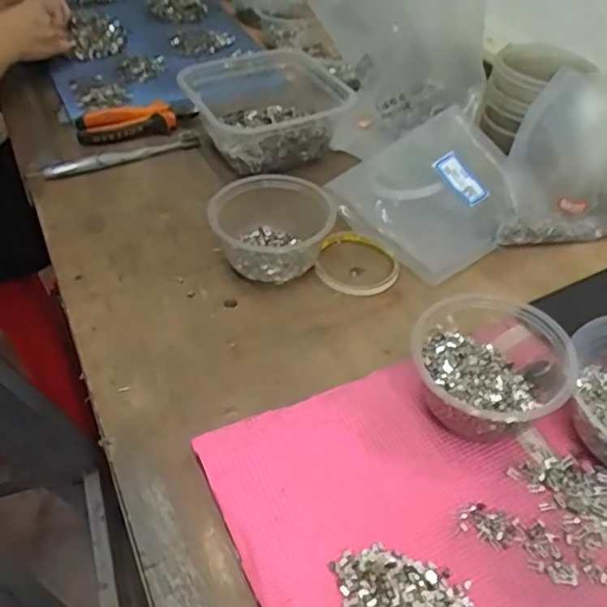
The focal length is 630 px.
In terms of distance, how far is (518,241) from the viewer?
0.631 metres

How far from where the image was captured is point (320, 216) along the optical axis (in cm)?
60.7

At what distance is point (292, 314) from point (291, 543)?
0.708 feet

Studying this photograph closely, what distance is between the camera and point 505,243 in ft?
2.081

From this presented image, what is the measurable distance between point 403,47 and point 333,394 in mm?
481

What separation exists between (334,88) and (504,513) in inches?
23.23

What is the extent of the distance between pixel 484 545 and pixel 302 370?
0.612 feet

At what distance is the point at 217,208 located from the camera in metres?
0.601

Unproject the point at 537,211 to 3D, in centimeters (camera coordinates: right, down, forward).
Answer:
(24.1, -9.5, 64.9)

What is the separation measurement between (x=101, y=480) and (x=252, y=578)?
2.368 feet

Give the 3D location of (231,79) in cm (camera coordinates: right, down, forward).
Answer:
(-8.9, -27.8, 78.3)

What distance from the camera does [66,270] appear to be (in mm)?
605

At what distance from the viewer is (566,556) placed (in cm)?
40.4

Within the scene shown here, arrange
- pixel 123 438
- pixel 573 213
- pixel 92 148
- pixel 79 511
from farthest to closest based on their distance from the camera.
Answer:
pixel 79 511
pixel 92 148
pixel 573 213
pixel 123 438

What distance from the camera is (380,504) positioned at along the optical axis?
1.408ft

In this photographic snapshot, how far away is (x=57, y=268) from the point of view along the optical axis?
60.3 centimetres

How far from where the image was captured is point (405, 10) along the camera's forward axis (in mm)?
723

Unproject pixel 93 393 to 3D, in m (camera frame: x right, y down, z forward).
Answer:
(-0.167, 0.072, 0.500)

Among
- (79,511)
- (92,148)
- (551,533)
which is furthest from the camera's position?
(79,511)

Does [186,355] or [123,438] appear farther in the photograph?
[186,355]

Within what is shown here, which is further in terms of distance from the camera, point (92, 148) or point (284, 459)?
point (92, 148)

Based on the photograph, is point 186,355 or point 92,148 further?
point 92,148

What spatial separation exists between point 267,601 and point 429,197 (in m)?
0.431
